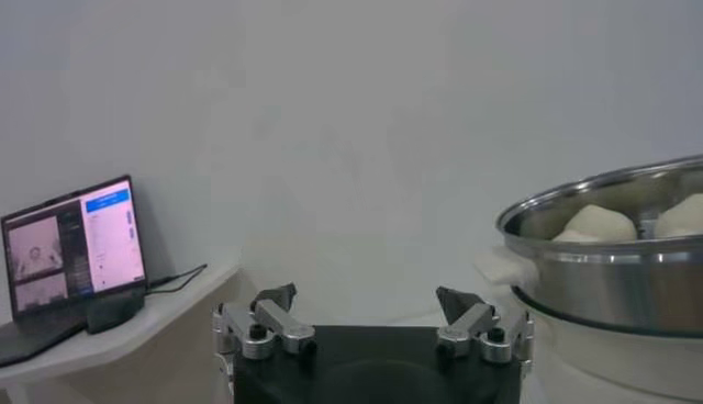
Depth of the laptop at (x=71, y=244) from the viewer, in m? 0.798 m.
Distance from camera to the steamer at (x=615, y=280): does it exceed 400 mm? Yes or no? No.
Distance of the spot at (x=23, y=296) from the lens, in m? 0.825 m.
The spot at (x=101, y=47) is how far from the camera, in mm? 758 mm.
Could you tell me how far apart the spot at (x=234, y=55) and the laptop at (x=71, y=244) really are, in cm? 55.5 cm.
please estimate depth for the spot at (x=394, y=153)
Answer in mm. 707 mm.
